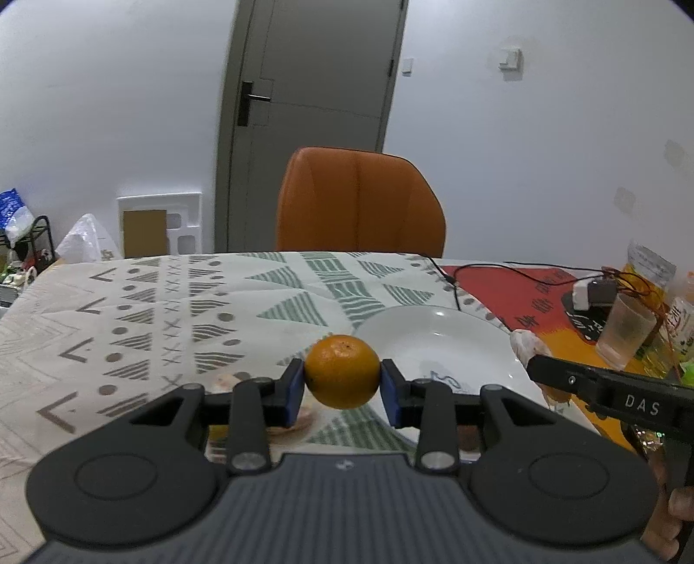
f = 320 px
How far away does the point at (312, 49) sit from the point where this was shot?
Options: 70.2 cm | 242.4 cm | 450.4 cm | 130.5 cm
130.5 cm
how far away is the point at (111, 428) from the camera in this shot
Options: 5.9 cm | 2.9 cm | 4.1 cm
5.9 cm
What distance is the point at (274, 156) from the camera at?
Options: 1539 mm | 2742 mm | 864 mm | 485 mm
1539 mm
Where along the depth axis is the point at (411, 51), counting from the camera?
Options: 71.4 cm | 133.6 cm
133.6 cm
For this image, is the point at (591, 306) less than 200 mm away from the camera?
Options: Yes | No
No
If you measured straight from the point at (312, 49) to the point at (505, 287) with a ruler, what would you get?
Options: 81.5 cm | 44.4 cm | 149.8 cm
149.8 cm
